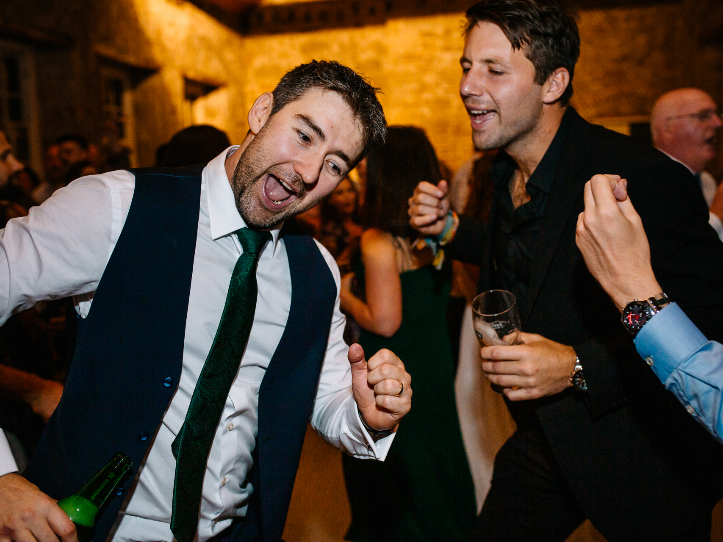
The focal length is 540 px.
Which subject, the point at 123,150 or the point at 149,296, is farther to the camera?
the point at 123,150

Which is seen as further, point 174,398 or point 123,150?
point 123,150

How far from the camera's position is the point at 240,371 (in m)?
1.37

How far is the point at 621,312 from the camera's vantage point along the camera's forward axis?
1.08 metres

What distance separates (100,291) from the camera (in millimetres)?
1184

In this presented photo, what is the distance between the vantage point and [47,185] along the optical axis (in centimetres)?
424

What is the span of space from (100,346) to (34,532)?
0.39 meters

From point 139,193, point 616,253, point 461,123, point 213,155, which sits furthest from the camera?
point 461,123

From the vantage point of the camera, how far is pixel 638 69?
8473 mm

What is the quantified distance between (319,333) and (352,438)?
0.28 meters

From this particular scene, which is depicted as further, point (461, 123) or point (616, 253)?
point (461, 123)

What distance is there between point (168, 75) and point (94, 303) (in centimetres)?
757

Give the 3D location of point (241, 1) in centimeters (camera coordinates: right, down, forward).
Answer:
(-209, -469, 942)

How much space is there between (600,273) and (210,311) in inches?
34.5

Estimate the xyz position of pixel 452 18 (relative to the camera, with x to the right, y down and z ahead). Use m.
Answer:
(1.48, -4.10, 8.81)

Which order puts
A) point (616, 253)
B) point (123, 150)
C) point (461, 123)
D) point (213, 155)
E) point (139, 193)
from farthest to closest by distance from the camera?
point (461, 123), point (123, 150), point (213, 155), point (139, 193), point (616, 253)

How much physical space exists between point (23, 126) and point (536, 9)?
19.9 ft

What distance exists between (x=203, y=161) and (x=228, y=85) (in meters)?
7.69

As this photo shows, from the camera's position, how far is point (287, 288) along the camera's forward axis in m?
1.45

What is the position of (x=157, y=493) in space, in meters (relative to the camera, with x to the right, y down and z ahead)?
(-0.48, 0.52, 1.26)

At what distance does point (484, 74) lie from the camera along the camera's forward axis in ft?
5.57

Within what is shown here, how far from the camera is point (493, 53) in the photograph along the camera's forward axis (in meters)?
1.67

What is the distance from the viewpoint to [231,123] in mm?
9369
